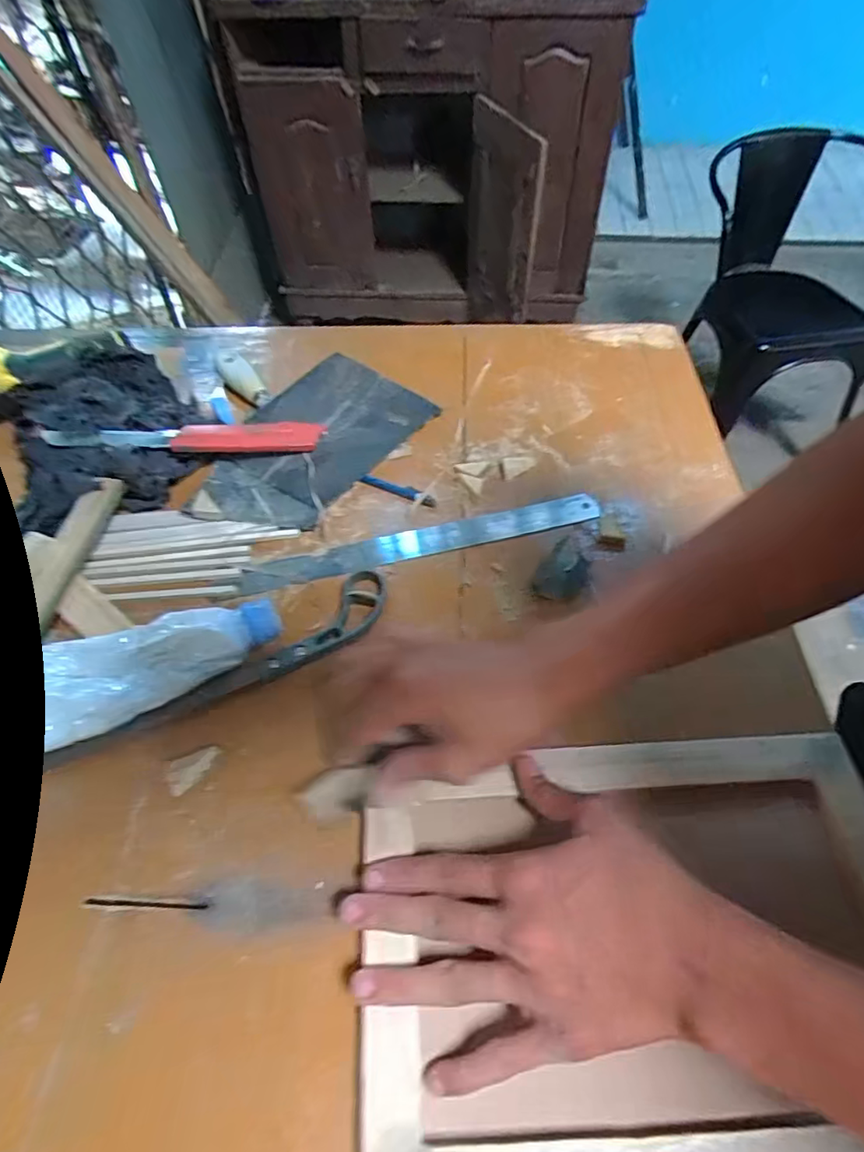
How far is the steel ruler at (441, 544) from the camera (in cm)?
48.6
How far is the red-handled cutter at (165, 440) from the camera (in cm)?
51.5
